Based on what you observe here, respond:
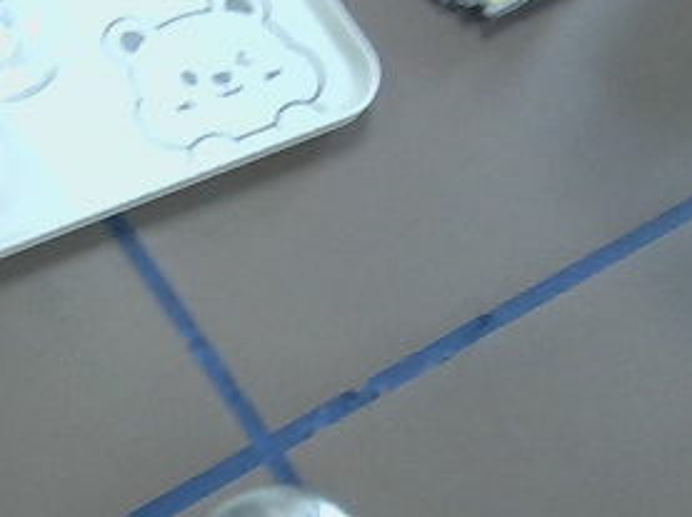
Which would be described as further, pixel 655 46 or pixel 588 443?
pixel 655 46

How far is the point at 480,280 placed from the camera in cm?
57.4

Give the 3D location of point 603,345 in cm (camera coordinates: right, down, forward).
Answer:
(12.2, 4.3, 57.6)

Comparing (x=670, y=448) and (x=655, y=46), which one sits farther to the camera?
(x=655, y=46)

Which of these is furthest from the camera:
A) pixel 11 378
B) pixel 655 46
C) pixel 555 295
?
pixel 655 46

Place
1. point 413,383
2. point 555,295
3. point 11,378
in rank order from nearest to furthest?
point 11,378 → point 413,383 → point 555,295

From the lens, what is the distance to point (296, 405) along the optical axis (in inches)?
19.99

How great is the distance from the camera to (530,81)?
0.65 metres

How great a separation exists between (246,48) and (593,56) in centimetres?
20.0

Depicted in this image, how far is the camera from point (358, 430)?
0.51m

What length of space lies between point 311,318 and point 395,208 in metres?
0.08

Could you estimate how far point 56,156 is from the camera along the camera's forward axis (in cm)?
53.4

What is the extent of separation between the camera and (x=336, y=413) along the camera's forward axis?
512 millimetres

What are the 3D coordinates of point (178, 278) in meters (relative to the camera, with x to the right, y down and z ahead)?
(-0.076, 0.009, 0.522)

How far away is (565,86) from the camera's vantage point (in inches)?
25.88

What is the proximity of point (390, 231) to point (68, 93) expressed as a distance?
169 mm

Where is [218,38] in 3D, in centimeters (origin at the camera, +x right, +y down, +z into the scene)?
(-6.5, -11.2, 59.9)

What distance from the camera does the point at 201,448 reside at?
483mm

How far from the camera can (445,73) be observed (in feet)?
2.08

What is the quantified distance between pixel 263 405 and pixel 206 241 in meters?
0.09

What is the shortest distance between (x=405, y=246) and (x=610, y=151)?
14.1 centimetres

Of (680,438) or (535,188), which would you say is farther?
(535,188)

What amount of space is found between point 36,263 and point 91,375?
0.195ft
